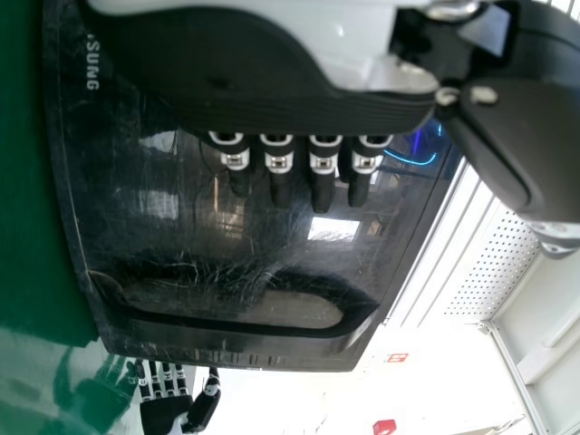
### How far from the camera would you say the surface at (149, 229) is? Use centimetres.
22.7 centimetres.

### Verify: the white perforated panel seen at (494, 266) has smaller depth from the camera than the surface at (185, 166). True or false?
False.

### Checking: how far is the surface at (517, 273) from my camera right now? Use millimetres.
845 millimetres.

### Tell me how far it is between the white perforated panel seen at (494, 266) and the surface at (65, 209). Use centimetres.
91.2 centimetres.

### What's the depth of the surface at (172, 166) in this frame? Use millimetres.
204 millimetres.

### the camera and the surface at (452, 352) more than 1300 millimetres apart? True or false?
False.

